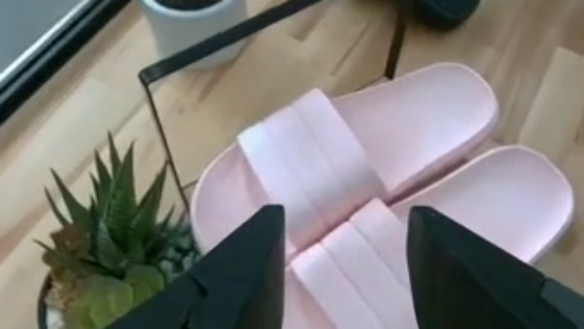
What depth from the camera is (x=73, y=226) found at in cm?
35.3

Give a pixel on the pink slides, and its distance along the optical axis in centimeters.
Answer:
(370, 192), 35.5 centimeters

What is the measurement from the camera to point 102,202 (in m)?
0.353

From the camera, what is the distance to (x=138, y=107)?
519mm

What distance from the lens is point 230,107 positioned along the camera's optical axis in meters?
0.517

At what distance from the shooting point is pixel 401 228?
34.3 cm

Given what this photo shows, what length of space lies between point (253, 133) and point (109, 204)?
4.23 inches

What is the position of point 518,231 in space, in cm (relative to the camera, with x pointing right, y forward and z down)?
(15.9, 38.3, 4.7)

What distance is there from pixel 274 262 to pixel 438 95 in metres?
0.362

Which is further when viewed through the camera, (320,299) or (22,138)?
(22,138)

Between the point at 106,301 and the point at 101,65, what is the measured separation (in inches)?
10.84

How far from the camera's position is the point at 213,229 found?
0.376m

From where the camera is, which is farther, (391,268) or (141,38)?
(141,38)

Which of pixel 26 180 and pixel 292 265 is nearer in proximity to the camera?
pixel 292 265

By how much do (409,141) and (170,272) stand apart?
0.621 feet

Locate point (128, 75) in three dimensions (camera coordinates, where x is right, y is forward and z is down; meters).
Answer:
(-0.159, 0.535, -0.087)

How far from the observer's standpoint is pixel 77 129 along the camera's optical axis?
1.661 feet

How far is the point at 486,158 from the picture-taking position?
398 millimetres
